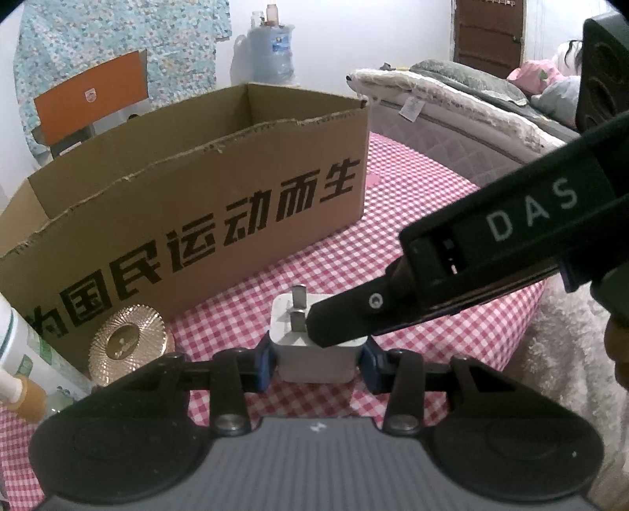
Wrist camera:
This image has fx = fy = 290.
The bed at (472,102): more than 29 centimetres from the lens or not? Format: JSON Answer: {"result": true}
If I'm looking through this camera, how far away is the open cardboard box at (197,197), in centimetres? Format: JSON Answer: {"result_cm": 15.7}
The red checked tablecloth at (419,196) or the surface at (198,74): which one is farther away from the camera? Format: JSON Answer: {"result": "surface at (198,74)"}
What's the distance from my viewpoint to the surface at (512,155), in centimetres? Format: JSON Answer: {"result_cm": 45.4}
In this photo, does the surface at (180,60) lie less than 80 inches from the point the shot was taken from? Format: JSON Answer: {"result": true}
